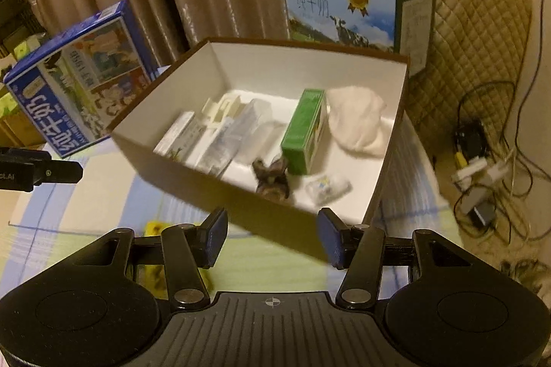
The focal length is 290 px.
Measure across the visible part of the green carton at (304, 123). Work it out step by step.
Actual size ≈ 12.9 cm
Opposite edges: (290, 174), (315, 88)
Size in pixels = √((315 - 290)² + (174 - 88)²) = 90 px
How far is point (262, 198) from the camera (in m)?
0.23
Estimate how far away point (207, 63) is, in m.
0.49
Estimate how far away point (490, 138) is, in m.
0.68
